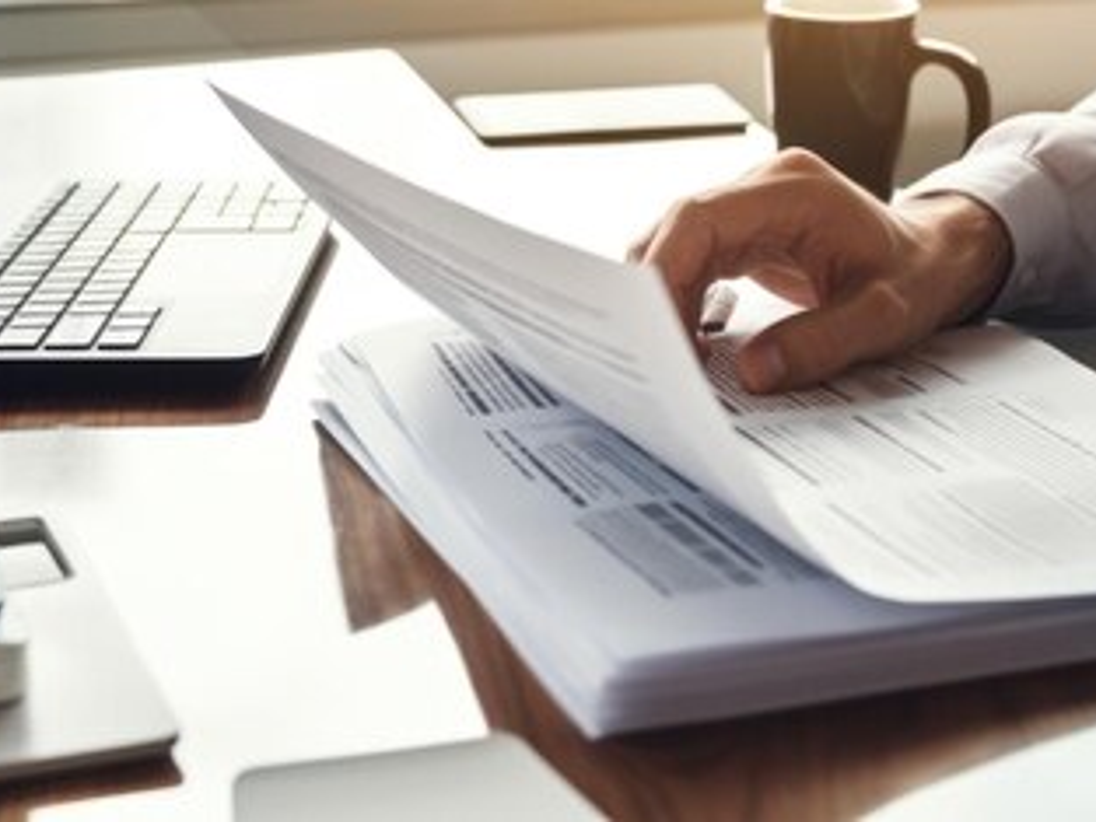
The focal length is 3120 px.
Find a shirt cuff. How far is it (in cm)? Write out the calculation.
Location: (1017, 215)
Endpoints: (978, 152), (1052, 306)
Span in the image = sqrt((1052 - 978)^2 + (306 - 152)^2) = 171 px
Actual span ≈ 8.5 cm
Distance = focal length * actual span / span in the image = 3120 * 8.5 / 171 = 155.1 cm
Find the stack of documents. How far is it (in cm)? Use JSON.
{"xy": [786, 484], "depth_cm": 122.5}
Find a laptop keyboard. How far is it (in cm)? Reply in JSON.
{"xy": [96, 264], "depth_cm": 155.2}
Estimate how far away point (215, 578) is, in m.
1.224
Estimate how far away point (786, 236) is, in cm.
142.9
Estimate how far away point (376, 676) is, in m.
1.150
